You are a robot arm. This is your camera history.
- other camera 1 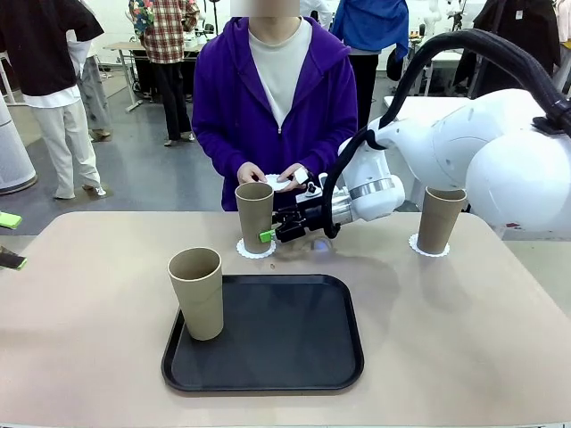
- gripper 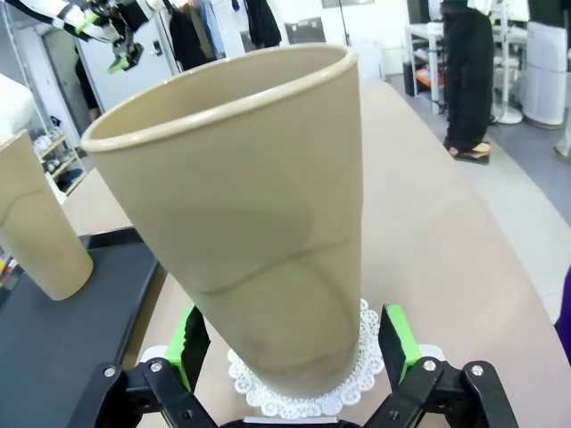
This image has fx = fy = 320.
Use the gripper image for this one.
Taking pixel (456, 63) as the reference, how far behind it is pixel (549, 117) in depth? Compared with pixel (456, 63), pixel (549, 117) is farther from the lens by 30.5 cm.
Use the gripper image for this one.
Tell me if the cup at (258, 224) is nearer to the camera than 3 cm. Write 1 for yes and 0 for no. 0
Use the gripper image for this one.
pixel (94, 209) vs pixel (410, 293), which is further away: Given pixel (94, 209) and pixel (410, 293), the farther one from the lens is pixel (94, 209).
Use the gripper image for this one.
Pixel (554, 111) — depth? Looking through the camera, pixel (554, 111) is about 183.3 cm away.
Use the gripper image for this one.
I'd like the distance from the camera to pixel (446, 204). Judging by eye, pixel (446, 204) is 25.9 cm from the camera.
